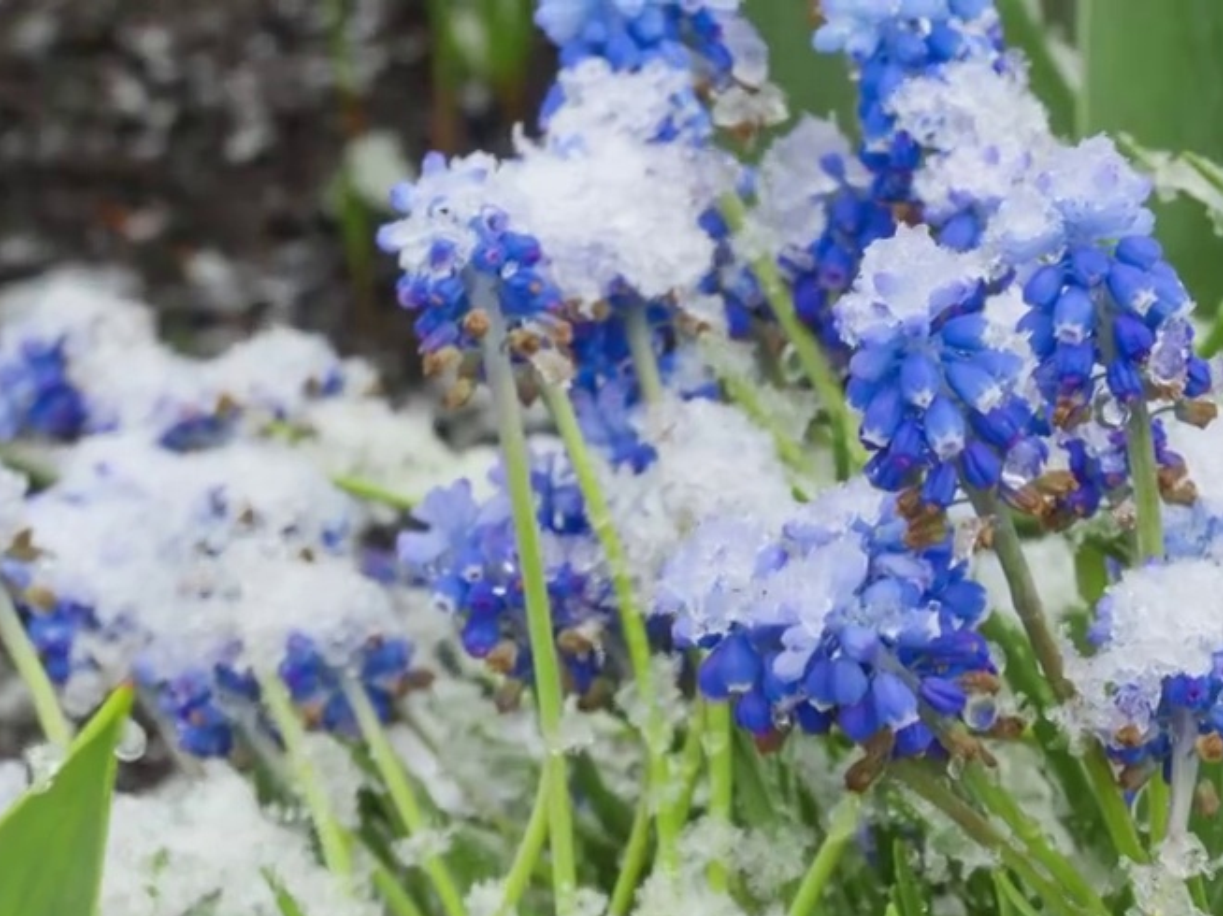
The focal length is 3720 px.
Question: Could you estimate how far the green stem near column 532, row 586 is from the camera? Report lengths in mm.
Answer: 465 millimeters.

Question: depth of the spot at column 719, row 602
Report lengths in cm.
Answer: Somewhere near 42.7 centimeters.

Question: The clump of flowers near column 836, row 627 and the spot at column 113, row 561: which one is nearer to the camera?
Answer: The clump of flowers near column 836, row 627, I think.

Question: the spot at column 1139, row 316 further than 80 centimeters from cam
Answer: No.

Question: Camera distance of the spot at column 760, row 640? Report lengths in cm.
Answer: Estimated at 42.4 centimeters.

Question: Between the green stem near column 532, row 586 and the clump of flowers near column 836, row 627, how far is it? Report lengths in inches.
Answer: About 2.3 inches apart.

